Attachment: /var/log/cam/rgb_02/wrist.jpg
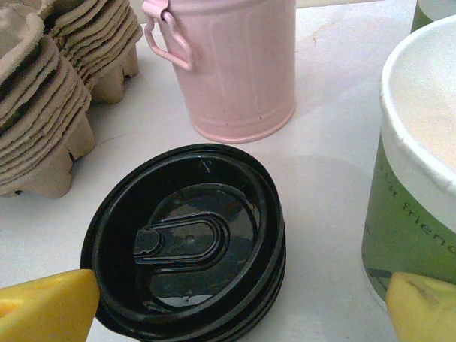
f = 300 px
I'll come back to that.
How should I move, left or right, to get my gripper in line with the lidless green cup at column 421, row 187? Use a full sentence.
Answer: Relative to my fingers, the lidless green cup at column 421, row 187 is on my right.
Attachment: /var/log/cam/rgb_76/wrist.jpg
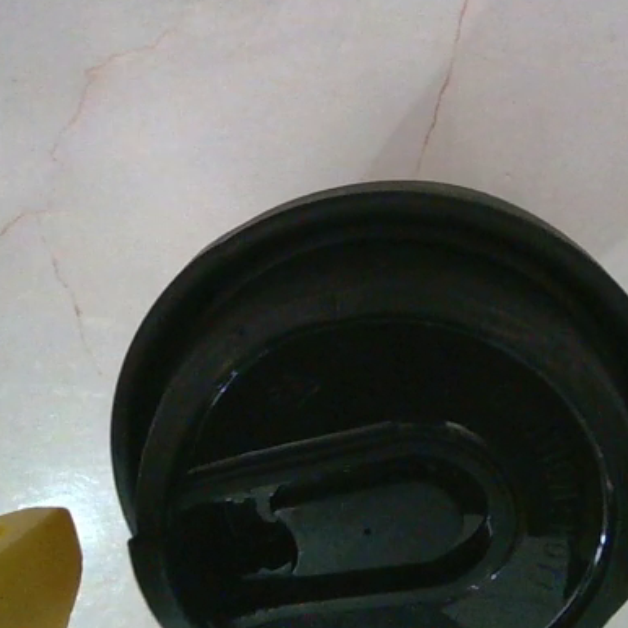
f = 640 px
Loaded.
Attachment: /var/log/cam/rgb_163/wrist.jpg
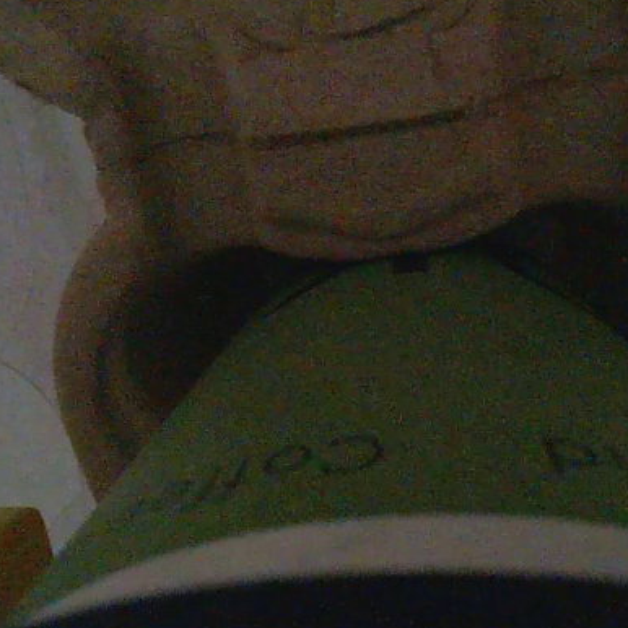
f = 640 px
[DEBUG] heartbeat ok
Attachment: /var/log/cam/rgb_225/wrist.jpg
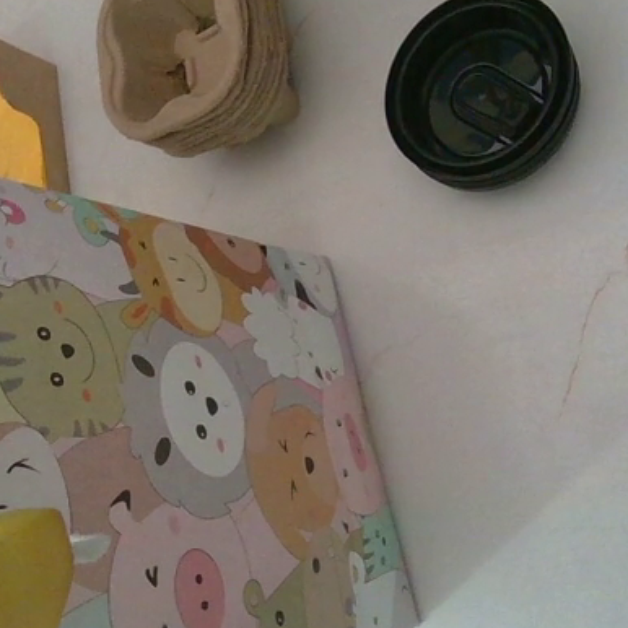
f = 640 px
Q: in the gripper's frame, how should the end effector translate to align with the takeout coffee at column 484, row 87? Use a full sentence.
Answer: The gripper is lined up with the takeout coffee at column 484, row 87 once it moves 0.059 m to the right and 0.031 m up.
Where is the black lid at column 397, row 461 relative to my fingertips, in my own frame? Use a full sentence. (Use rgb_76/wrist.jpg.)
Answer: Measured from the fingertips in the gripper frame, the black lid at column 397, row 461 lies 0.004 m to the right, 0.018 m up and 0.003 m back.
